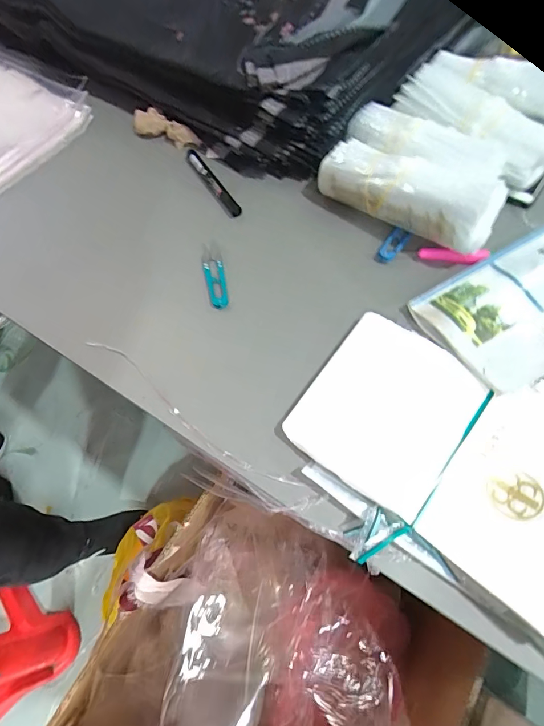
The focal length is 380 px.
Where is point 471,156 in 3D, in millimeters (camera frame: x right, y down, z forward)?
(217, -224, 418)

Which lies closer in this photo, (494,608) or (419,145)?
(494,608)

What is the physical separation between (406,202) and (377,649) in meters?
0.522

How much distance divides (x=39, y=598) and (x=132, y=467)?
1.187ft

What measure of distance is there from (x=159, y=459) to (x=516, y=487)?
3.001 ft

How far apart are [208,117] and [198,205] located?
11.6 cm

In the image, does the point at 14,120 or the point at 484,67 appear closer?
the point at 484,67

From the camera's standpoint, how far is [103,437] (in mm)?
1116

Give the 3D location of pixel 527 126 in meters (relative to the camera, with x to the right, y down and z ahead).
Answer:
(0.294, -0.272, 0.442)

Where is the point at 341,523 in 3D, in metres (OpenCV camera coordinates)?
(0.064, 0.149, 0.357)

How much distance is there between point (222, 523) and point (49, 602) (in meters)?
0.632

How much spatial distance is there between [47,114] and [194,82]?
34.0 centimetres

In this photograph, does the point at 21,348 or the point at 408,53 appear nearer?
the point at 408,53

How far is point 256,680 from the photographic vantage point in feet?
1.413

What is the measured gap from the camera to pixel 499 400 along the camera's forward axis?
1.240 ft

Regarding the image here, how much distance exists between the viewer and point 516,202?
49.2cm

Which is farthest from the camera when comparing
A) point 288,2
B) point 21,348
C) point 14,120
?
point 21,348

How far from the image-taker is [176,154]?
22.51 inches

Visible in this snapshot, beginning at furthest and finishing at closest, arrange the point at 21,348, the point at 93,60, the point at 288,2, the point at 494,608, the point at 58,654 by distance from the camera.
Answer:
the point at 21,348 > the point at 58,654 > the point at 93,60 > the point at 288,2 > the point at 494,608

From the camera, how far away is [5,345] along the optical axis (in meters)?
1.233

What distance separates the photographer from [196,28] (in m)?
0.510

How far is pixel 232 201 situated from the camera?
51.7 cm

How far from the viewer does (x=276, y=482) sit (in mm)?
377
